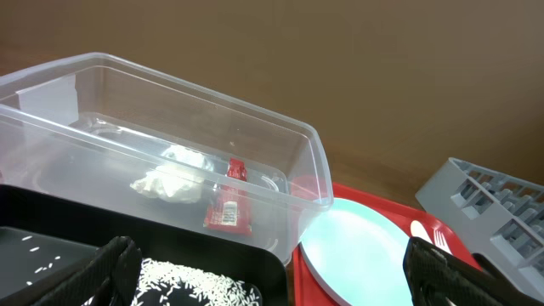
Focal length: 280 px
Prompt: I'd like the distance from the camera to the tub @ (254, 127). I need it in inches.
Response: Roughly 15.6 inches from the viewpoint.

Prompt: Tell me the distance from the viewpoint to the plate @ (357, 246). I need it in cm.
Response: Maybe 36.7 centimeters.

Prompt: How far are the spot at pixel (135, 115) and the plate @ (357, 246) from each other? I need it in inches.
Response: They're about 14.1 inches apart.

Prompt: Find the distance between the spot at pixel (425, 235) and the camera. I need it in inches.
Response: It's 17.1 inches away.

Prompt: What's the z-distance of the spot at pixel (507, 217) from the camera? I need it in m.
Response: Maybe 0.397 meters.

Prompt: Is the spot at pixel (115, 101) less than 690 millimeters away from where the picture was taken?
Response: yep

